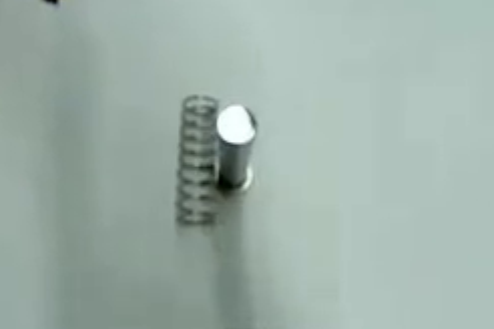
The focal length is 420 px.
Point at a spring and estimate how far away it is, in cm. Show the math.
Position in the image: (195, 157)
Opposite edges: (195, 225), (197, 95)
Span in the image = sqrt((197 - 195)^2 + (225 - 95)^2) = 130 px
Real span ≈ 5.7 cm
Distance from the camera = focal length * real span / span in the image = 420 * 5.7 / 130 = 18.4 cm
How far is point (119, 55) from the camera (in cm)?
19.0
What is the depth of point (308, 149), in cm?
18.1
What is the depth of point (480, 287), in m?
0.167
